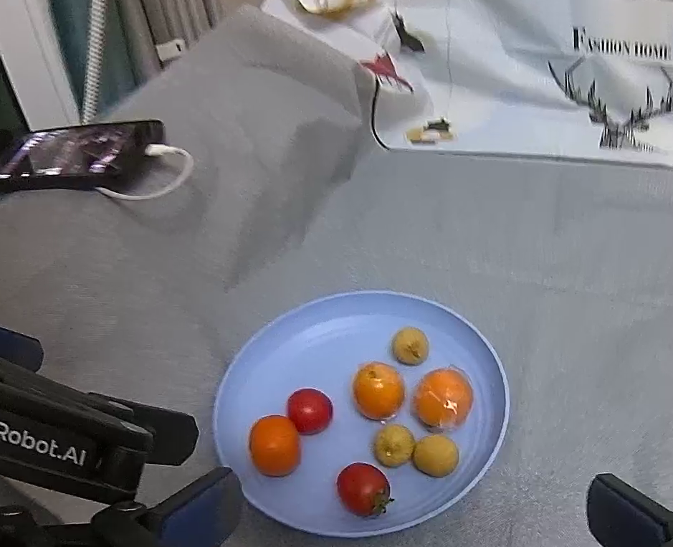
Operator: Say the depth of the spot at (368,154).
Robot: approximately 0.620 meters
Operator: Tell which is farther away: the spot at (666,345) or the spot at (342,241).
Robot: the spot at (342,241)
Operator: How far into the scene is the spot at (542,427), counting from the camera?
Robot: approximately 0.333 meters
